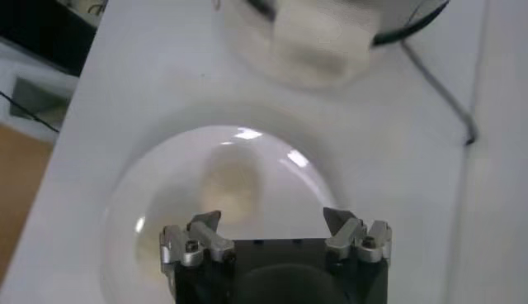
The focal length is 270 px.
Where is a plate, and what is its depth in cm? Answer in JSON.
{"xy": [226, 168], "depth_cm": 37.8}
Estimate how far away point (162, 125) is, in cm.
38.4
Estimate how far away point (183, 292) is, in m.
0.136
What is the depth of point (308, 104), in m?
0.416
